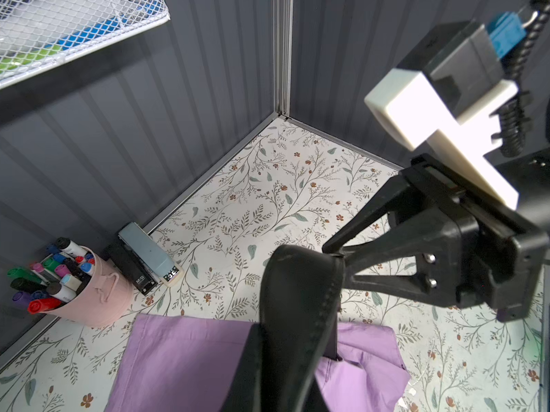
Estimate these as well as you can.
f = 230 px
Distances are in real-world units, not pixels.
The spot at pixel x=182, y=71 from the spot at pixel x=419, y=124, distance? -> 470 mm.
Camera-to-spot at pixel x=419, y=124 range? -> 108 mm.
What's the camera's distance to the spot at pixel x=322, y=122? -> 736 mm.
